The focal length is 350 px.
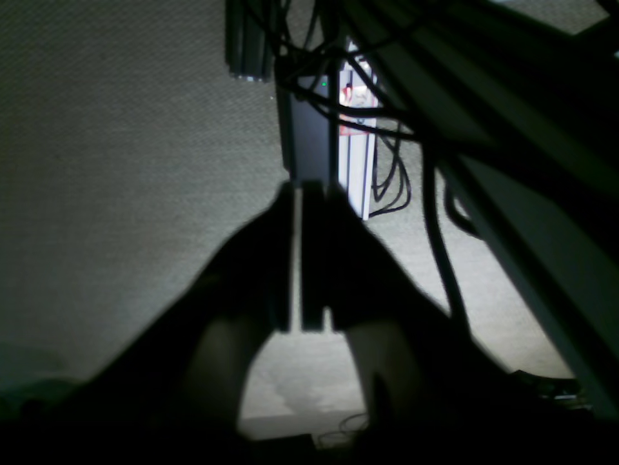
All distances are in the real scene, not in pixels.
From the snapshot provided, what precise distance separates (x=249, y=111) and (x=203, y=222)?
0.29 meters

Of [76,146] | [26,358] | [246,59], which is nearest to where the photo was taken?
[246,59]

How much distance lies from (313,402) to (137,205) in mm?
1050

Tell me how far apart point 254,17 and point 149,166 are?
0.38 meters

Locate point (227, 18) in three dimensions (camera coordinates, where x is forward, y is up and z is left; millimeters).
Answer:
(515, 313, 120)

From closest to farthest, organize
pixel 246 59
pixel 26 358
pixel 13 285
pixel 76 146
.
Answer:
1. pixel 246 59
2. pixel 76 146
3. pixel 13 285
4. pixel 26 358

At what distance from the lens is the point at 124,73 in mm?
607

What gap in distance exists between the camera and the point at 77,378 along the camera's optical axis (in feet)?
4.14

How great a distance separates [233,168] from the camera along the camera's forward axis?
2.396ft

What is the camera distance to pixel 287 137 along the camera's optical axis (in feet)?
1.98

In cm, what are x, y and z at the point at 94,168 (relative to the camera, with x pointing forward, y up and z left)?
(72.2, 13.2, 44.2)

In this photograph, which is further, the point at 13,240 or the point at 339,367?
the point at 339,367

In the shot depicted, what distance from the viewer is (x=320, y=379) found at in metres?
1.28

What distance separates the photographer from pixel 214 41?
579mm

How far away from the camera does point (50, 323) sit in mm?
1050

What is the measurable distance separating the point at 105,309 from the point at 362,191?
0.83m

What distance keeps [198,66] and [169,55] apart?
1.87 inches

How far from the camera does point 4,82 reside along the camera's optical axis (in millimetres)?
610

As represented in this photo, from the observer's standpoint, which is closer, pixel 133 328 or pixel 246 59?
pixel 246 59

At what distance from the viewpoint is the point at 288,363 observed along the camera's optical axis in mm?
1212

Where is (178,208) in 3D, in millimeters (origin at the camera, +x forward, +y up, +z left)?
(792, 53, 295)

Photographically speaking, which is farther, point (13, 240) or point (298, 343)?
point (298, 343)

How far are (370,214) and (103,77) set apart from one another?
0.56 m
